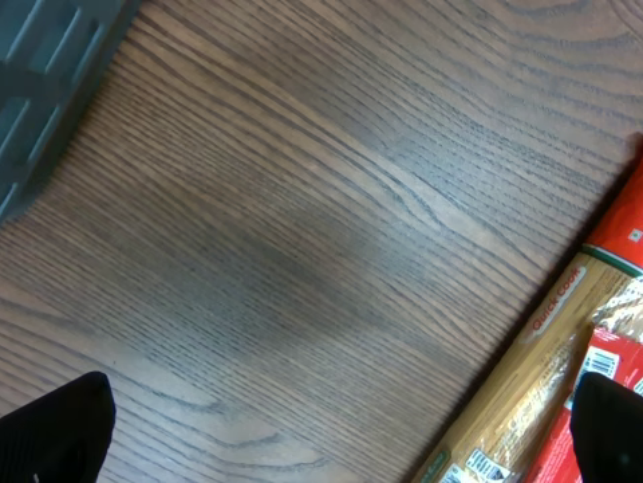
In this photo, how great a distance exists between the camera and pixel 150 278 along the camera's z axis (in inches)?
9.32

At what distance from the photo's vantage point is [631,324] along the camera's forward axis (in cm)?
20.3

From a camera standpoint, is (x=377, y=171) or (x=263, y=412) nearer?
(x=377, y=171)

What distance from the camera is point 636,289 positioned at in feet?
0.67

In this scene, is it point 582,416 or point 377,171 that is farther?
point 377,171

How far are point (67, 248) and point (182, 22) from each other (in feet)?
0.43

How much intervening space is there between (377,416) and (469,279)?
9.5 cm

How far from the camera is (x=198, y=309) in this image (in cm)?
24.0

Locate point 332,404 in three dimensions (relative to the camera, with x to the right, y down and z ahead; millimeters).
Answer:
(7, 94, 249)

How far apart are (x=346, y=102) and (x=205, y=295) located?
12.7 centimetres

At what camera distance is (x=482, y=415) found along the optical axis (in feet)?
0.75

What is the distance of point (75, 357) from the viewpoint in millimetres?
244

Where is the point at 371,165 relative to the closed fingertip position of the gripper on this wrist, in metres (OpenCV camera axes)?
(0.024, -0.074, 0.133)

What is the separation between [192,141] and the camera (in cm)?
22.5

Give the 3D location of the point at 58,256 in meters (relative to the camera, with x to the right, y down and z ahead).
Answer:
(-0.140, 0.008, 0.235)

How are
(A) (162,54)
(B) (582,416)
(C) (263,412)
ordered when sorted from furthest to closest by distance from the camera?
(C) (263,412), (A) (162,54), (B) (582,416)

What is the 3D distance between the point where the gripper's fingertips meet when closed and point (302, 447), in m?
0.18

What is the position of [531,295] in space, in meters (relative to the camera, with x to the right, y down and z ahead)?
(0.118, 0.031, 0.240)

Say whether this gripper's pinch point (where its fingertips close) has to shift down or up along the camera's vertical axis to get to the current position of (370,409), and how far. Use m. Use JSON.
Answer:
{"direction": "down", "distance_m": 0.063}

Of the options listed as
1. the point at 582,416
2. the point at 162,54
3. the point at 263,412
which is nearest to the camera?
the point at 582,416

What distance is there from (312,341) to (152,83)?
0.16m

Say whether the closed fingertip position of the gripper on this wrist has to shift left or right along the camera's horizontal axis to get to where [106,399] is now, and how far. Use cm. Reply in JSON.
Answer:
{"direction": "left", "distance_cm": 4.5}

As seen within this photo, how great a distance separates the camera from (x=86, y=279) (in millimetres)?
237

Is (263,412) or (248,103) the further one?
(263,412)

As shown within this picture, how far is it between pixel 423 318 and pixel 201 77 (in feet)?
0.57

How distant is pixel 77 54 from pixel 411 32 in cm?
15.3

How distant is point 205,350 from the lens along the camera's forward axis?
9.59 inches
